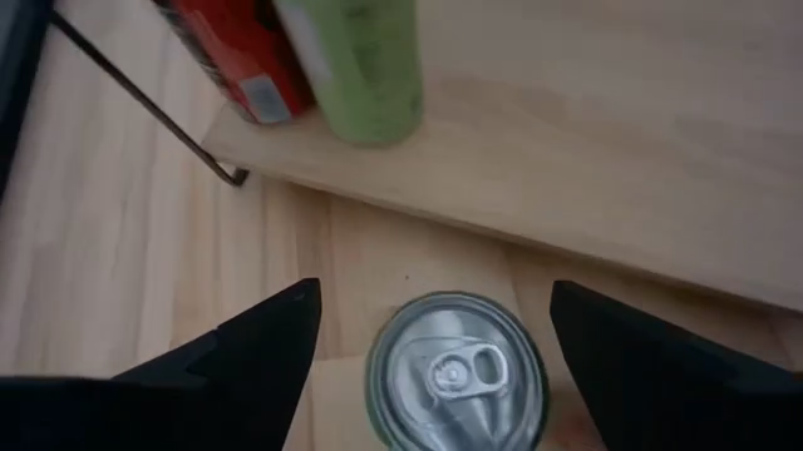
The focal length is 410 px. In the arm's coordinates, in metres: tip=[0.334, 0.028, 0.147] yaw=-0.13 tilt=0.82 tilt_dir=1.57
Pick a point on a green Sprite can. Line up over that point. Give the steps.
Green Sprite can: at (458, 373)
Going straight down, the gripper lands at: (447, 325)
Gap right in the image: about 0.003 m
Gap up in the image: about -0.016 m
Image right, in the arm's axes = (cos(yaw), sin(yaw)) = (cos(-0.13), sin(-0.13)) = (0.992, -0.130)
Image up, in the arm's axes = (-sin(yaw), cos(yaw)) = (0.130, 0.992)
Move = gap right * image right + gap up * image up = 0.003 * (0.992, -0.130) + (-0.016) * (0.130, 0.992) = (0.001, -0.016) m
Target = tip + move = (0.334, 0.028) + (0.001, -0.016) = (0.335, 0.012) m
Length of the move = sqrt(0.001^2 + (-0.016)^2) = 0.016 m
Lined up to begin with (within 0.02 m)? 0.016 < 0.02, so yes
